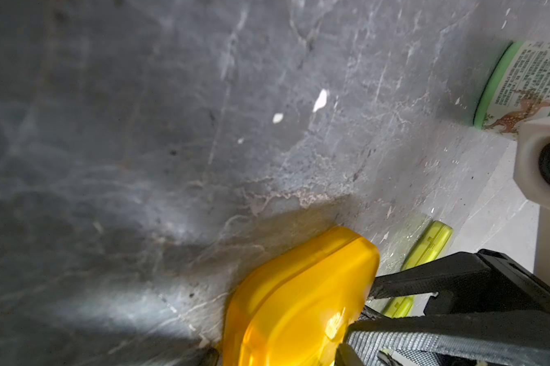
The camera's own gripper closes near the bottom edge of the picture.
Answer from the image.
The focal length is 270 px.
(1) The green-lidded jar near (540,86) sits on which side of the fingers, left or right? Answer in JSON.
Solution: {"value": "right"}
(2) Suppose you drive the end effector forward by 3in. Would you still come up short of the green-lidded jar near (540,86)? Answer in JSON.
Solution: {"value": true}
